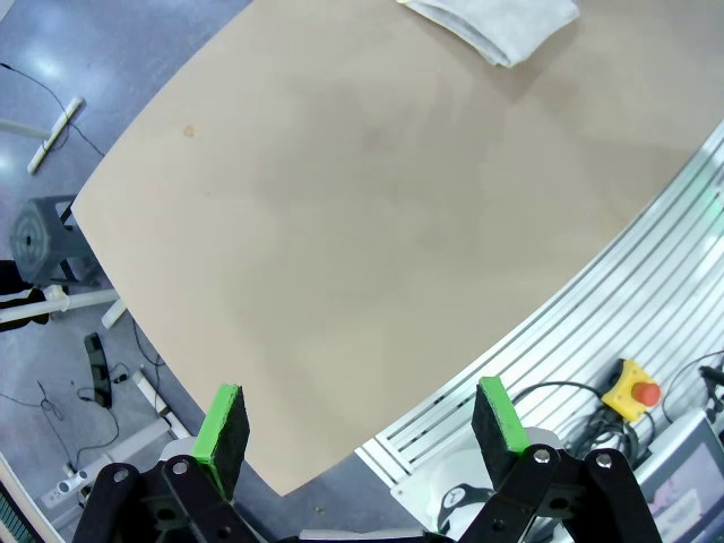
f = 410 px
The ribbed metal rail near (634, 272) closer than 10 inches to the lens? True or false?
false
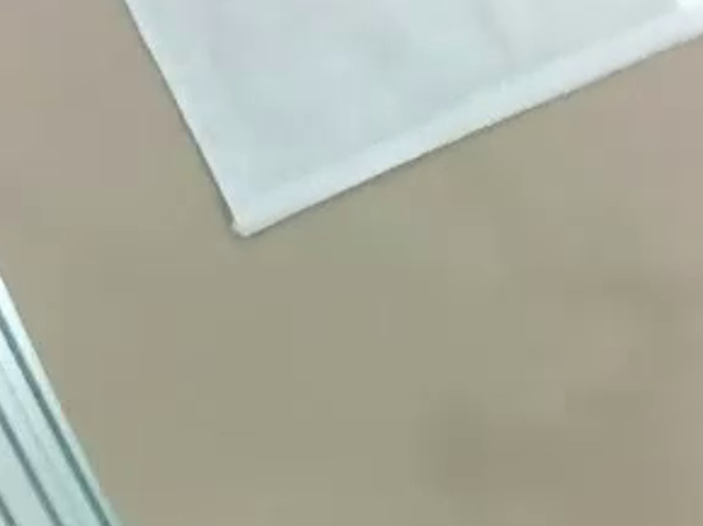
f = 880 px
Point (423, 340) closer than 11 inches to the lens? True or false?
false
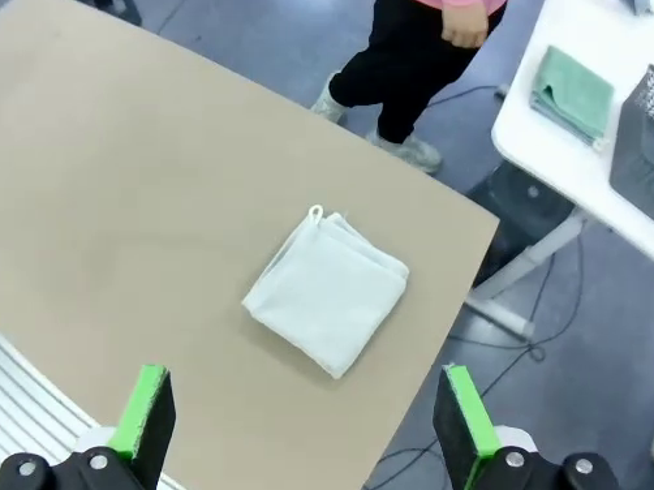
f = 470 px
The green towel near (575, 93) closer than 80 inches to the lens? True or false?
true
